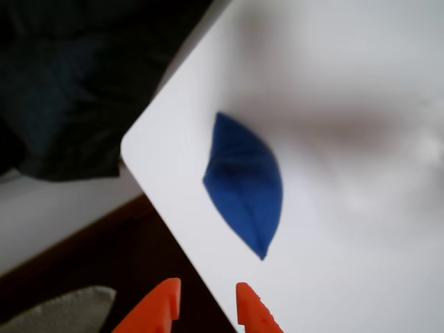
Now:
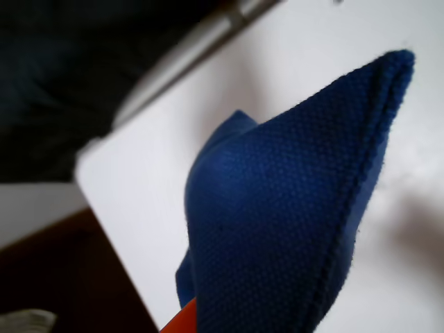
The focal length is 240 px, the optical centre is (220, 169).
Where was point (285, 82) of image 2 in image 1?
[311, 21]
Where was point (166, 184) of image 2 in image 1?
[201, 154]
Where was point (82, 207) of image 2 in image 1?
[130, 199]
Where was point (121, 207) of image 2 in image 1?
[163, 183]
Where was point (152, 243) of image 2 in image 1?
[195, 214]
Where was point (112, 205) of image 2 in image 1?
[154, 181]
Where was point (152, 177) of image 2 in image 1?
[187, 149]
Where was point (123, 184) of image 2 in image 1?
[162, 160]
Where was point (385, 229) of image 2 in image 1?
[442, 168]
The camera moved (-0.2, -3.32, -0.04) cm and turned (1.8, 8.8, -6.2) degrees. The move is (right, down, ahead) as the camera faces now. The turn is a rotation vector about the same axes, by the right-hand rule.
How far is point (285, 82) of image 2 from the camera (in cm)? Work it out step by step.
Same point in image 1: (311, 21)
Lens distortion: small
Without the rotation = (311, 21) rotated by (-1.8, -8.8, 6.2) degrees = (284, 46)
Disparity in y = 46 - 82 = -36 px
Pixels from centre = 46 - 169 = -123 px
Depth = (focal length * move down - pixels from centre * move ahead) / disparity = (240 * (-3.32) - (-123) * (-0.04)) / (-36) = (-796.8 - 4.92) / (-36) = -801.72 / (-36) = 22.3 cm
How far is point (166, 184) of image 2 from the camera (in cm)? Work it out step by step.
Same point in image 1: (201, 154)
Lens distortion: small
Without the rotation = (201, 154) rotated by (-1.8, -8.8, 6.2) degrees = (165, 157)
Disparity in y = 157 - 184 = -27 px
Pixels from centre = 157 - 169 = -12 px
Depth = (focal length * move down - pixels from centre * move ahead) / disparity = (240 * (-3.32) - (-12) * (-0.04)) / (-27) = (-796.8 - 0.48) / (-27) = -797.28 / (-27) = 29.5 cm
